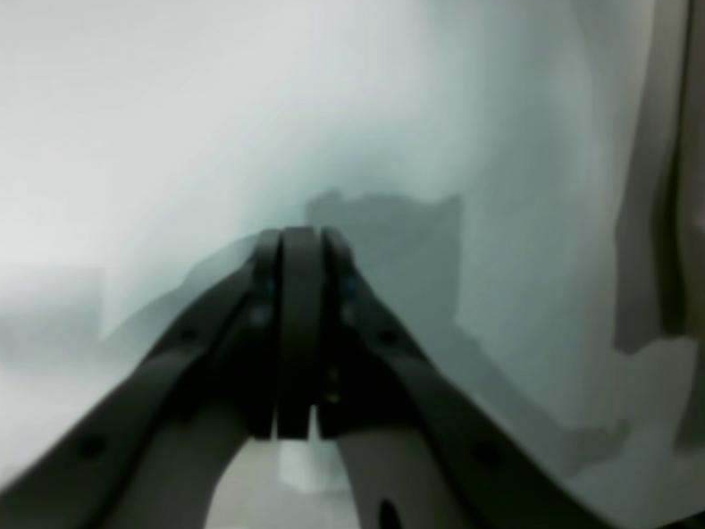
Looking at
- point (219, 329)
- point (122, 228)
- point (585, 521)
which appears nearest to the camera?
point (585, 521)

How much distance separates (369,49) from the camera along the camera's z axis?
0.14 metres

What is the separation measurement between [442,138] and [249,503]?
13.6cm

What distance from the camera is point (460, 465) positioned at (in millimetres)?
63

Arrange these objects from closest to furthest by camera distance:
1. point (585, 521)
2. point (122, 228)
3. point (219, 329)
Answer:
point (585, 521) → point (219, 329) → point (122, 228)

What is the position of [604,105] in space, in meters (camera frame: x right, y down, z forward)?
(0.081, -0.051, 0.169)

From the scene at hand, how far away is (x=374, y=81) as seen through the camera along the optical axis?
5.65 inches

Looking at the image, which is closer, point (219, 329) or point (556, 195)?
point (219, 329)

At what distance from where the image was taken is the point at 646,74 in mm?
170

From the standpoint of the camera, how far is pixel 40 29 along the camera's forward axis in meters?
0.12

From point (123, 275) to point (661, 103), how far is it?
0.18 metres

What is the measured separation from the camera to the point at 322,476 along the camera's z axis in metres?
0.17

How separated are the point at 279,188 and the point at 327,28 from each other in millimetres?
45

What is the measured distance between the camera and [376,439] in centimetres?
8.4

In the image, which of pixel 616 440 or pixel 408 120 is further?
pixel 616 440

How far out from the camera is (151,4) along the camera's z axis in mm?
121

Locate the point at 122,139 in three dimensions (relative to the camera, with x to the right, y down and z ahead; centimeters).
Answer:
(-6.2, -3.4, 12.7)

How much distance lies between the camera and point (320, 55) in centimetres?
13.7

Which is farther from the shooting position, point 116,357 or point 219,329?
point 116,357

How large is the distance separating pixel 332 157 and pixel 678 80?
0.12m

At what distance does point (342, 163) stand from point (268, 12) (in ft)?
0.15

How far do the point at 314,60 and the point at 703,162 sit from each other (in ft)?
0.42

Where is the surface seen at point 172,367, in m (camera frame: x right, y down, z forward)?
(-0.029, 0.017, 0.075)
